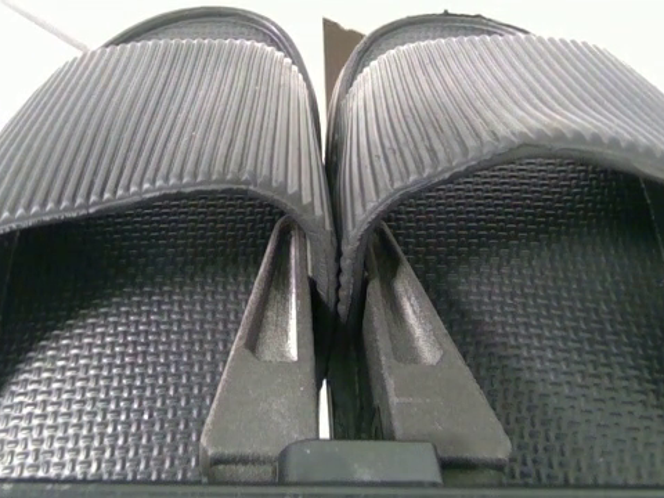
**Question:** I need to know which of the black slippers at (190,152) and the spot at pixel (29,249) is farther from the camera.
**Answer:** Measured from the camera, the farther of the black slippers at (190,152) and the spot at pixel (29,249) is the spot at pixel (29,249).

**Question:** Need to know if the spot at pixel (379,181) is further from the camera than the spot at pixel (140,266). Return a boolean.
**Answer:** False

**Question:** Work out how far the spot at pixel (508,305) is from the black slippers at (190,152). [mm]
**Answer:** The segment joining the spot at pixel (508,305) and the black slippers at (190,152) has a length of 77 millimeters.

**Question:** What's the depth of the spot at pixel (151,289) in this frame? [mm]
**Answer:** The distance from the camera to the spot at pixel (151,289) comes out to 101 millimeters.

